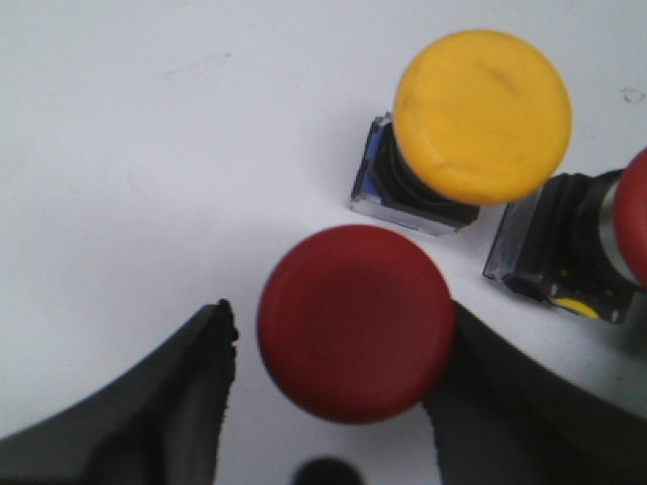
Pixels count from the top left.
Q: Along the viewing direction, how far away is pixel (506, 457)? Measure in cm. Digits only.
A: 7.8
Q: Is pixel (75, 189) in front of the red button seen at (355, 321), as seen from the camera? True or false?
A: false
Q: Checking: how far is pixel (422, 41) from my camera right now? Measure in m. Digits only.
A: 0.188
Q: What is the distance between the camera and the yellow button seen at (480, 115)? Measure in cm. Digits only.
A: 10.4
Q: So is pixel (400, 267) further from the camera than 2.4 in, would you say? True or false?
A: true
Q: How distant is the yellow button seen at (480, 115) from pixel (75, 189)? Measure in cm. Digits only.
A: 13.5
